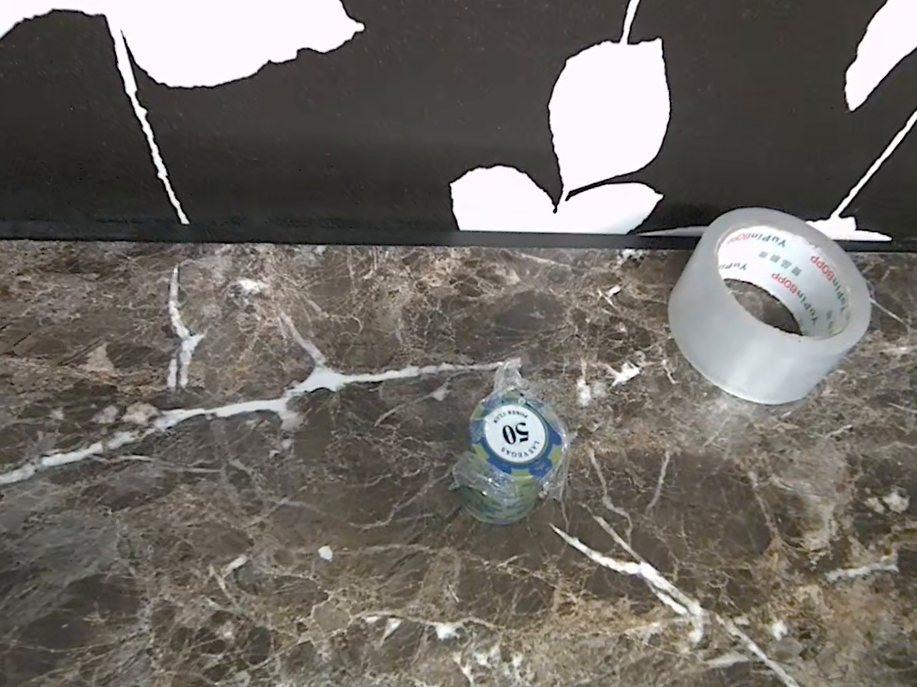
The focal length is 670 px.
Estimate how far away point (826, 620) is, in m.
0.322
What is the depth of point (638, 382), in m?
0.373
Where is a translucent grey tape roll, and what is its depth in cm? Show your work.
Location: (761, 247)
Endpoints: (700, 371), (827, 238)
Apparent size = √((827 − 700)² + (371 − 238)²) = 184 px
True size ≈ 10.7 cm
Distance from the camera = focal length × true size / apparent size = 670 × 10.7 / 184 = 39.0 cm
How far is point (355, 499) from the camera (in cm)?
30.9
